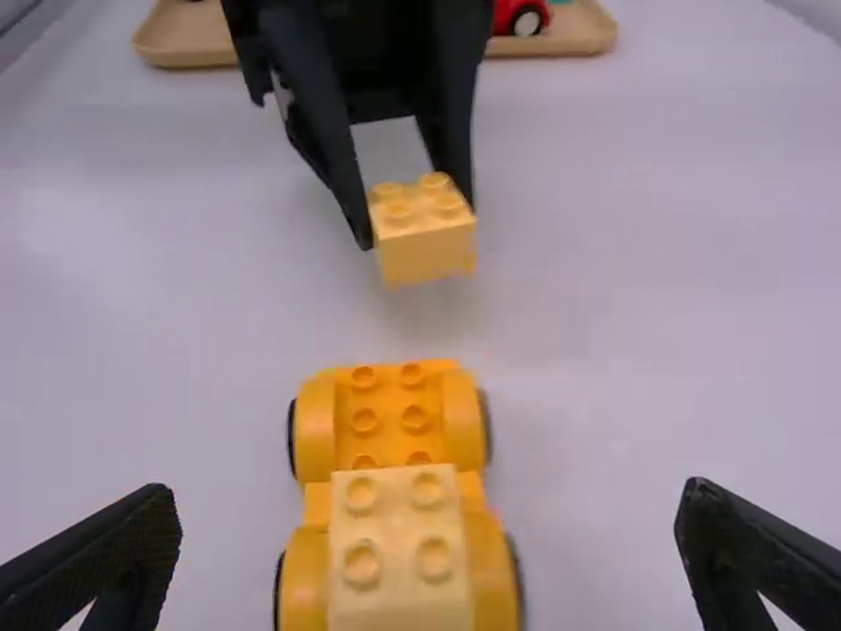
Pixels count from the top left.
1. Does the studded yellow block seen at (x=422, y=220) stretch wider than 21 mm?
yes
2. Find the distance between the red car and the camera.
397 mm
